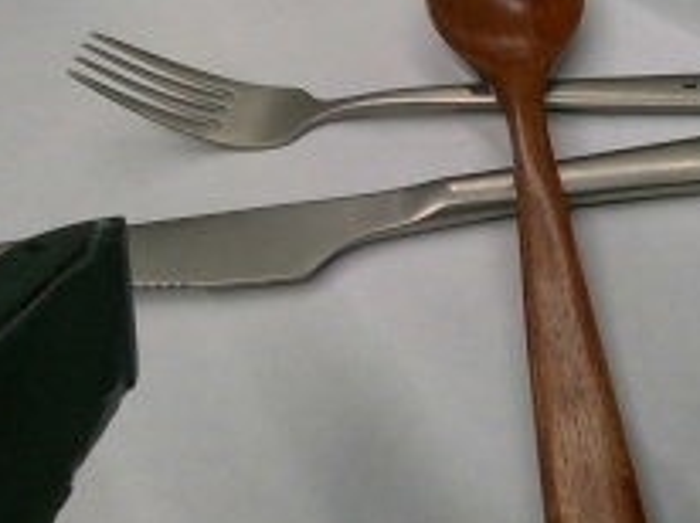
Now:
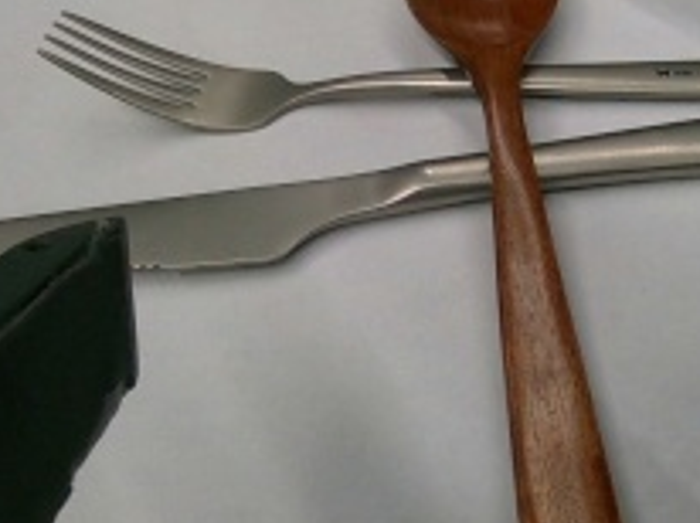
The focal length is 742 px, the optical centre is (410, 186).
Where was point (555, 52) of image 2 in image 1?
[580, 66]
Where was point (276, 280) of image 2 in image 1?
[303, 298]
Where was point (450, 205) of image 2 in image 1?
[475, 222]
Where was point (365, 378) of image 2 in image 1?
[392, 397]
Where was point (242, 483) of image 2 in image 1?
[271, 502]
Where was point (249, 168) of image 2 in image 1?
[275, 185]
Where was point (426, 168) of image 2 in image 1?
[451, 184]
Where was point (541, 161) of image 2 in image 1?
[567, 176]
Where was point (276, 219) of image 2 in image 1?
[303, 235]
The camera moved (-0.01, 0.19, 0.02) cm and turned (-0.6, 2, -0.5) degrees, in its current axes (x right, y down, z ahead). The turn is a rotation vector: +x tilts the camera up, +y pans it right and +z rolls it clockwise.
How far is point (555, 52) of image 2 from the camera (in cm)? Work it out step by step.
Same point in image 1: (580, 66)
Lens distortion: small
Corrected for the turn = (580, 66) rotated by (0.6, -2, 0.5) degrees = (554, 60)
Disparity in y = 60 − 52 = 8 px, too small to triangulate
Depth by eye ≈ 19.4 cm
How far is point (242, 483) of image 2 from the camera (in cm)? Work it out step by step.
Same point in image 1: (271, 502)
Lens distortion: small
Corrected for the turn = (271, 502) rotated by (0.6, -2, 0.5) degrees = (242, 494)
Disparity in y = 494 − 483 = 11 px
Pixels from centre = 494 − 186 = 308 px
Depth = (focal length × move down − pixels from centre × move ahead) / disparity = (742 × 0.19 − 308 × 0.02) / 11 = (140.98 − 6.16) / 11 = 134.82 / 11 = 12.3 cm
